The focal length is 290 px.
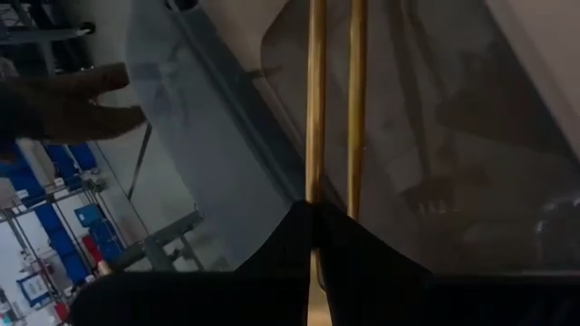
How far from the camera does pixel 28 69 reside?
2832mm

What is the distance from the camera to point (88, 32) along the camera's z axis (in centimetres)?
275.8

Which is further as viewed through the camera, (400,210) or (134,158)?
(134,158)

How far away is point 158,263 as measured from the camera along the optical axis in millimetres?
2119

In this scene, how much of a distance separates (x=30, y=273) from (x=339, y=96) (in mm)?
4849

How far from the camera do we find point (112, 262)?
6.587ft

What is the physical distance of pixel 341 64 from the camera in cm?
14.7

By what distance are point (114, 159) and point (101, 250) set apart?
1293 millimetres

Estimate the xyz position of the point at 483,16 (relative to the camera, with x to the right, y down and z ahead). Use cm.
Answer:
(6.9, -5.3, 10.4)

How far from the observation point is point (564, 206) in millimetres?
109

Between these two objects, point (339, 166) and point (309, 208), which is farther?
point (339, 166)

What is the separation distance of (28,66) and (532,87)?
390.1 centimetres

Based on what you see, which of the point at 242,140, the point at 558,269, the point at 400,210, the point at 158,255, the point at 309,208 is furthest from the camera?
the point at 158,255

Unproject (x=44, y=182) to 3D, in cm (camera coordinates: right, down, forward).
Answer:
(-325.5, 22.2, 382.2)

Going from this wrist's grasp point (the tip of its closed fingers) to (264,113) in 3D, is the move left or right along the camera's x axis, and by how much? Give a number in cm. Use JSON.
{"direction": "left", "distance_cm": 2.9}

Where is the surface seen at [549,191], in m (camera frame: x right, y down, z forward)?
(0.098, 0.010, 0.111)

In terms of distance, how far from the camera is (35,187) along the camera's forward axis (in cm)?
375.8

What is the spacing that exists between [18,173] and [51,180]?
0.34 m

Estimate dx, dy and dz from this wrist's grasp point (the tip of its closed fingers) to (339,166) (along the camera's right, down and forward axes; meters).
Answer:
(0.018, -0.019, 0.062)

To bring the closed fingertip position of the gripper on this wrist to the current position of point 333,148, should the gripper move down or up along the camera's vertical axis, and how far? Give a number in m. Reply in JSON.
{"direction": "up", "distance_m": 0.029}

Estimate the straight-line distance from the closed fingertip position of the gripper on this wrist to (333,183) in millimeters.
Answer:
72

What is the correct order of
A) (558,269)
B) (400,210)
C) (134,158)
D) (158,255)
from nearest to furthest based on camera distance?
(558,269) → (400,210) → (158,255) → (134,158)

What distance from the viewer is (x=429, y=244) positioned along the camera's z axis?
0.512ft

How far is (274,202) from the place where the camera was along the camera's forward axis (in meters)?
0.19

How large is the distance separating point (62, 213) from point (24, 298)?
102.9 cm

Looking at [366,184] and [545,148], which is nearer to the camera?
[545,148]

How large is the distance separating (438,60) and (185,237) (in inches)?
110.06
